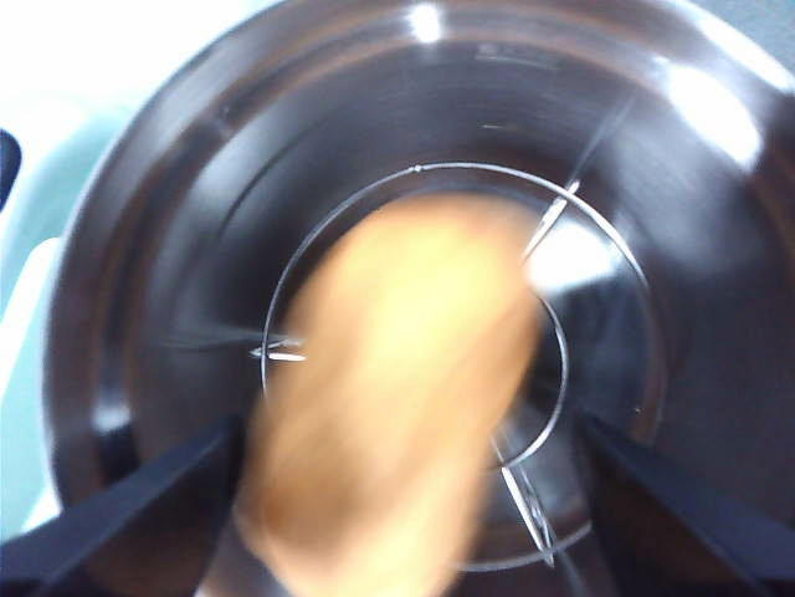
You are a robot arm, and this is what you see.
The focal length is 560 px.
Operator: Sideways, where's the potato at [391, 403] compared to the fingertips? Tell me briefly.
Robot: 0.4 cm to the left, more or less.
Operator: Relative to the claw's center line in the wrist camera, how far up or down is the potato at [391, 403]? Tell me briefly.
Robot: 1.4 cm up relative to the gripper axis.
